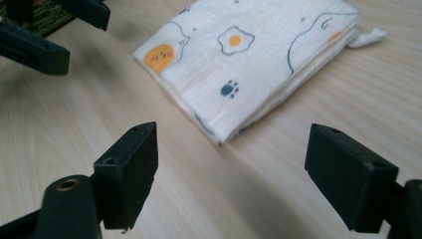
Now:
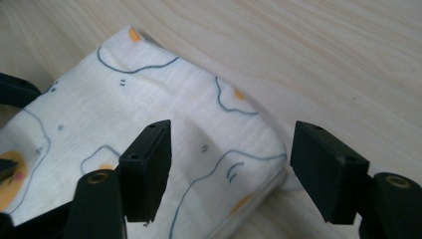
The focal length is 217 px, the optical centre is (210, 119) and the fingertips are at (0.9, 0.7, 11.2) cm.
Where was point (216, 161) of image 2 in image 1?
[313, 22]
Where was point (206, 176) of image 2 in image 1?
[306, 31]
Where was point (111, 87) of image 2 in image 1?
[229, 3]
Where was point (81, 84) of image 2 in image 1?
[207, 5]
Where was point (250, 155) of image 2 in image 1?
[336, 13]
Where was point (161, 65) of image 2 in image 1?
out of view
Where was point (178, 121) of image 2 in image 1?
[281, 11]
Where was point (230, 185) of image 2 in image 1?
[324, 30]
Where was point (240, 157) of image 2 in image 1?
[329, 16]
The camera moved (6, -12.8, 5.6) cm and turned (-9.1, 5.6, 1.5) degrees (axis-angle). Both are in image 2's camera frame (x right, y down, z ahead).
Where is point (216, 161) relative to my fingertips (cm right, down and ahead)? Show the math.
In image 1: (313, 22)
Lens distortion: small
Without the rotation = (313, 22) rotated by (9.1, -5.6, -1.5) degrees = (293, -20)
Parallax in y = -20 - 161 = -181 px
Pixels from centre = -20 - 119 = -139 px
Depth = (focal length · move down - pixels from centre · move ahead) / parallax = (217 · (-12.8) - (-139) · 5.6) / (-181) = (-2777.6 - (-778.4)) / (-181) = -1999.2 / (-181) = 11.0 cm
Right of the camera = (x - centre x) · depth / focal length = (216 - 210) · 11.0 / 217 = 0.3 cm
Down from the camera = (y - centre y) · depth / focal length = (161 - 119) · 11.0 / 217 = 2.1 cm
From the fingertips = (right, down, depth) - fingertips = (0.3, 2.1, 11.0) - (0.9, 0.7, 11.2) = (-0.6, 1.4, -0.2) cm
Would the fingertips close on that exact spot? maybe
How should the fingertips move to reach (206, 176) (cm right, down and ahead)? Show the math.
In image 1: (306, 31)
Lens distortion: small
Without the rotation = (306, 31) rotated by (9.1, -5.6, -1.5) degrees = (285, -10)
Parallax in y = -10 - 176 = -186 px
Pixels from centre = -10 - 119 = -129 px
Depth = (focal length · move down - pixels from centre · move ahead) / parallax = (217 · (-12.8) - (-129) · 5.6) / (-186) = (-2777.6 - (-722.4)) / (-186) = -2055.2 / (-186) = 11.0 cm
Right of the camera = (x - centre x) · depth / focal length = (206 - 210) · 11.0 / 217 = -0.2 cm
Down from the camera = (y - centre y) · depth / focal length = (176 - 119) · 11.0 / 217 = 2.9 cm
From the fingertips = (right, down, depth) - fingertips = (-0.2, 2.9, 11.0) - (0.9, 0.7, 11.2) = (-1.1, 2.2, -0.2) cm
Would the fingertips close on that exact spot? no
